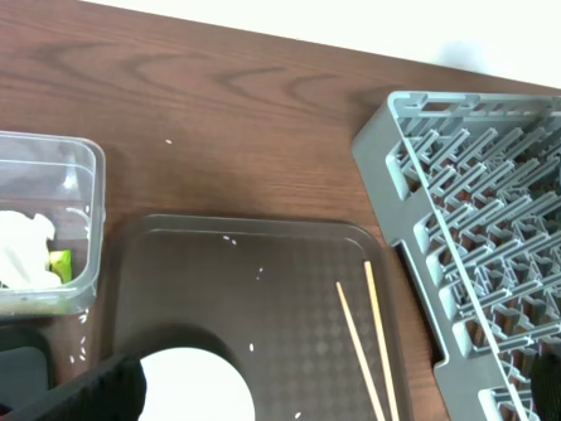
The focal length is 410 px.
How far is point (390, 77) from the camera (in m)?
0.672
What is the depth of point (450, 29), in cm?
66.8
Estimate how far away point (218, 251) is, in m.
0.436
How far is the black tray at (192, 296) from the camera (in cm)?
41.6
